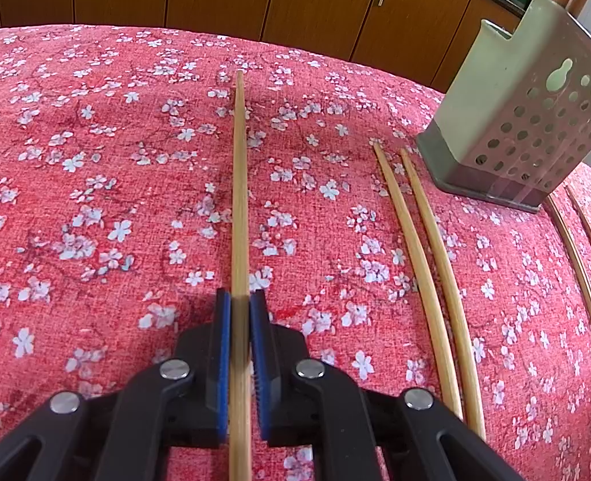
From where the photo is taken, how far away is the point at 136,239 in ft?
0.43

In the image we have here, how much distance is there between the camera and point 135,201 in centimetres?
14.0

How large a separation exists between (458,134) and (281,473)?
206 mm

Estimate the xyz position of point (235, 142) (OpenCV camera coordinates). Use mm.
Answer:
(-31, -51, 178)

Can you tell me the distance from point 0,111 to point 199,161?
0.427 ft

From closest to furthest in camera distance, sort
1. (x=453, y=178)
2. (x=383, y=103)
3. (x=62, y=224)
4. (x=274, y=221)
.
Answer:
1. (x=62, y=224)
2. (x=274, y=221)
3. (x=453, y=178)
4. (x=383, y=103)

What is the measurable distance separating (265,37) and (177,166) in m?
1.28

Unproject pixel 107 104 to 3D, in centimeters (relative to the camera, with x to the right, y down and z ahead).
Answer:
(-10.5, -7.7, 16.8)

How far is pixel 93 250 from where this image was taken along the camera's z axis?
4.77 inches

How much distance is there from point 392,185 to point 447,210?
0.04m

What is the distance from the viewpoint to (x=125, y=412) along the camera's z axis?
0.06 meters

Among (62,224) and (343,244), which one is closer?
(62,224)

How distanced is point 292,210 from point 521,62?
151 mm

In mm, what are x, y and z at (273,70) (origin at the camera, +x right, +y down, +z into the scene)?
(-13, -126, 240)

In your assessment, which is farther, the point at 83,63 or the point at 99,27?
the point at 99,27

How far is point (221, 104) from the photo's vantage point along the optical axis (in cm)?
19.7

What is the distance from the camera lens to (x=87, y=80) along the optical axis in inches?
6.98

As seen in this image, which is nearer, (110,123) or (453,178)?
(110,123)

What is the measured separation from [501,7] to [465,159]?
1.52 m

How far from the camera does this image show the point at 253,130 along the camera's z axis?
0.630 ft

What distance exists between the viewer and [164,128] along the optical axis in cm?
17.2

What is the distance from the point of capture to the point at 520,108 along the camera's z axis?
0.17 meters

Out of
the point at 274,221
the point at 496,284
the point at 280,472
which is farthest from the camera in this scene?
the point at 496,284
